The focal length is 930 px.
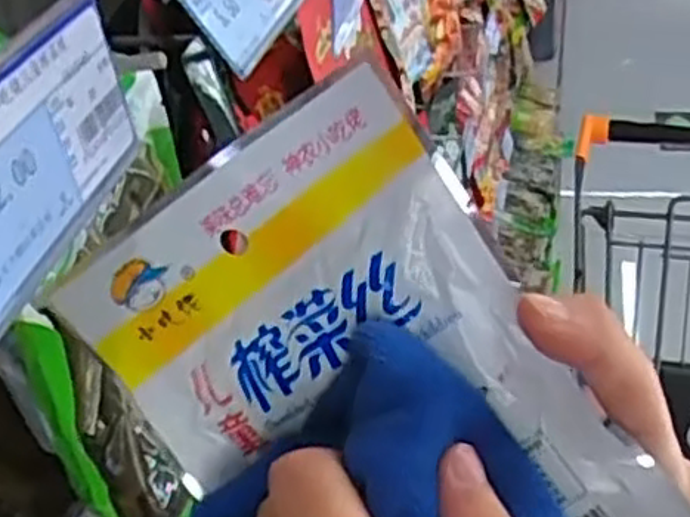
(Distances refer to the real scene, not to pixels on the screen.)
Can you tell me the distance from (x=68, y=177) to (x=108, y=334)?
0.083 meters

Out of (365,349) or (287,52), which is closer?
(365,349)

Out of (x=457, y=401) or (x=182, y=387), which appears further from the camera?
(x=182, y=387)

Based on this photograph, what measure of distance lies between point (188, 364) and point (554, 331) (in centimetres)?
11.3

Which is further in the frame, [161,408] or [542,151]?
[542,151]

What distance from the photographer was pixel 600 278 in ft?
3.468

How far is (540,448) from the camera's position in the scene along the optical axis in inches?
9.85

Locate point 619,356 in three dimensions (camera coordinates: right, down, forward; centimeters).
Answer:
(7.3, 2.6, 24.2)

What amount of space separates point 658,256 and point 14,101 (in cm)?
94.5

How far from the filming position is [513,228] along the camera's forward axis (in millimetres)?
2176

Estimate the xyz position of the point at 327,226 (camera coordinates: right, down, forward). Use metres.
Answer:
(-0.005, -0.009, 0.256)

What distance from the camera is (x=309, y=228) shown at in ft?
0.843

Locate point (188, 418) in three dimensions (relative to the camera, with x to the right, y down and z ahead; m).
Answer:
(-0.047, 0.048, 0.287)

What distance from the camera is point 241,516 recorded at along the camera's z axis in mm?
268

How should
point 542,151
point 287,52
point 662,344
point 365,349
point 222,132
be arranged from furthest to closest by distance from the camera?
point 542,151, point 662,344, point 287,52, point 222,132, point 365,349

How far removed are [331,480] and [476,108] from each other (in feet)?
4.046

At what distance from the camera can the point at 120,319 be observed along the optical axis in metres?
0.281

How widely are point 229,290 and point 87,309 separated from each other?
0.046 meters

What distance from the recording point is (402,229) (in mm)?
244

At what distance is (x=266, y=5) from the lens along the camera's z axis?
32.6cm

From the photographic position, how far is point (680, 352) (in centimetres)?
105.7

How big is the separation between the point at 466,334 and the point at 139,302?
96mm

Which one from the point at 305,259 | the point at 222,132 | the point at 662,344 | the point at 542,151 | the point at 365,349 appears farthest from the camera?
the point at 542,151
